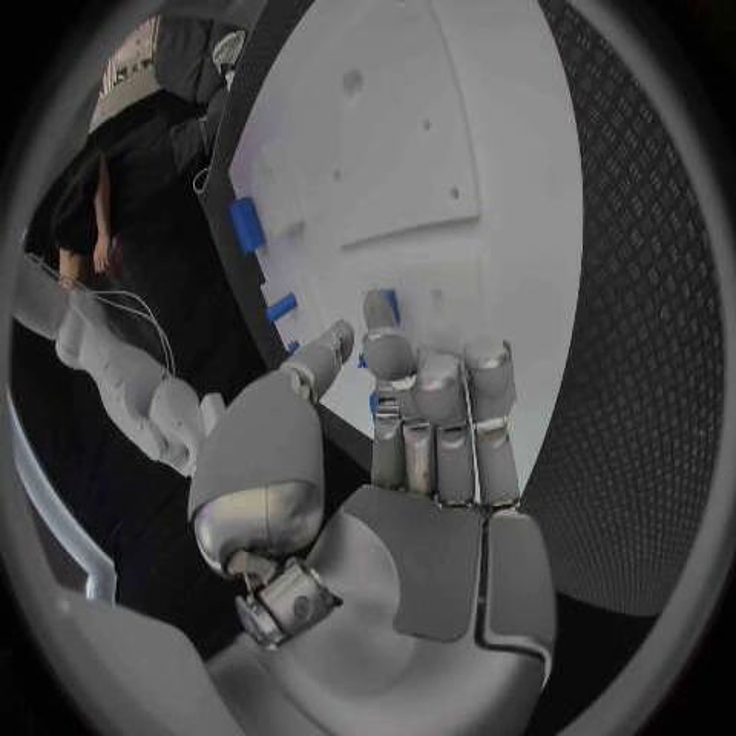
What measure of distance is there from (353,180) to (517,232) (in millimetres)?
99

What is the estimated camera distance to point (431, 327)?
13.2 centimetres

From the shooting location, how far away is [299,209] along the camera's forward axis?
16.6 cm

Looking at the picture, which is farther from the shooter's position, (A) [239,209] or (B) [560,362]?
(A) [239,209]

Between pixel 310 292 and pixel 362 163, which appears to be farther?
pixel 310 292

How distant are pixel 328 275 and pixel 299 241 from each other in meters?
0.05

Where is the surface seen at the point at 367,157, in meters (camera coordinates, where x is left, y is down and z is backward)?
(0.003, -0.099, -0.100)

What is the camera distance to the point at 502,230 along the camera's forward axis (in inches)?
3.24

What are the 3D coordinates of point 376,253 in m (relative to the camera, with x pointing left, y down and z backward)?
(-0.003, -0.065, -0.141)

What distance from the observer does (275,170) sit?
0.14 m

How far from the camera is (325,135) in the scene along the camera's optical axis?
10.9cm

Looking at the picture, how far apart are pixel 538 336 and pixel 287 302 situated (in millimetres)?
232

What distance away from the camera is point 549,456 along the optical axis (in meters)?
0.12

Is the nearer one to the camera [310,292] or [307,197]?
[307,197]

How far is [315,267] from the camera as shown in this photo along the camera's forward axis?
19.5 cm

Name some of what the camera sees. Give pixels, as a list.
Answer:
- blue peg [393,305]

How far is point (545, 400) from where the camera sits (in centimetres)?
10.4

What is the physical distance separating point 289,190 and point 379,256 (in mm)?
105
